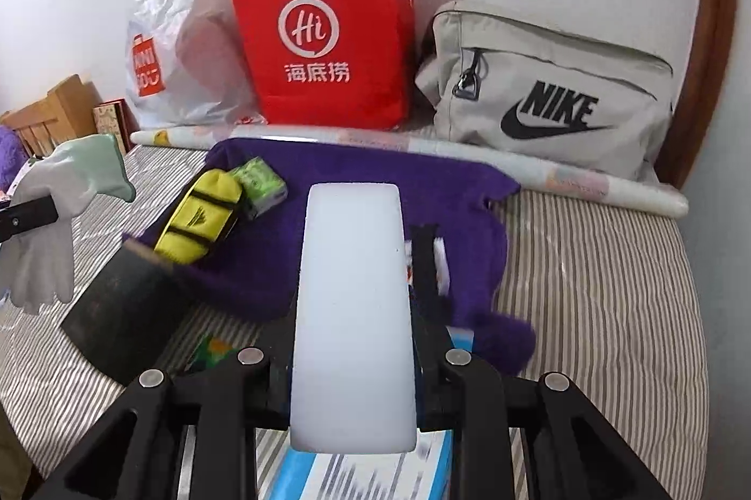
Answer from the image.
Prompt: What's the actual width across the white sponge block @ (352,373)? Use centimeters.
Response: 3.0 cm wide.

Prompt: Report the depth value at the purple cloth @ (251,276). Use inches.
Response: I'd say 11.7 in.

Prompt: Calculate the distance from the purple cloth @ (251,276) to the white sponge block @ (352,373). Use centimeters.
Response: It comes to 24.5 cm.

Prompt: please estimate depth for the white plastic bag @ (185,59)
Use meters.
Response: I'd estimate 0.396 m.

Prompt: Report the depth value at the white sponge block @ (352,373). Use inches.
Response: About 2.9 in.

